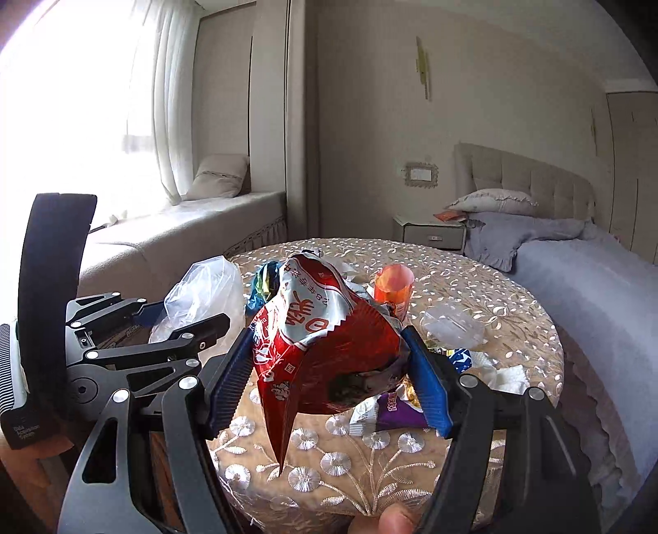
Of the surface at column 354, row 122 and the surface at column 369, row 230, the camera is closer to the surface at column 354, row 122.
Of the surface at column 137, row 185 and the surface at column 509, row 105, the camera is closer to the surface at column 137, row 185.
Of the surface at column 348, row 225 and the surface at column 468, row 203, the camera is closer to the surface at column 468, row 203.
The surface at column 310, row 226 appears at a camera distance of 1.5 metres.
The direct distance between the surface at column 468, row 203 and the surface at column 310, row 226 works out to 1.1 metres.
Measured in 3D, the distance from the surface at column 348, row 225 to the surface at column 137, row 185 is 1.5 metres.
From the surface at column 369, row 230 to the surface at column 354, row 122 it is 0.9 metres.
